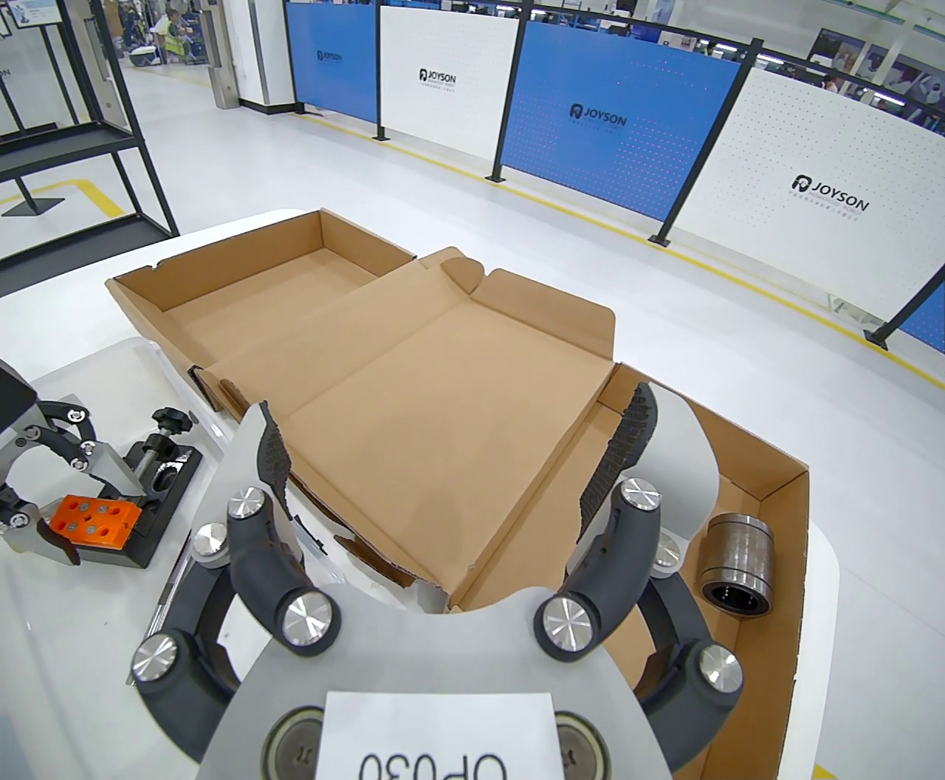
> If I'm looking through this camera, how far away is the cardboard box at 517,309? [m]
0.443 m.
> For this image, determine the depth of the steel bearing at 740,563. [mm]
272 mm.
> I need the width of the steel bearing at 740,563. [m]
0.058 m.
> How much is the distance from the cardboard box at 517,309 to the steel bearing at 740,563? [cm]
32.9 cm.
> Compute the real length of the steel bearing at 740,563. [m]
0.084 m.
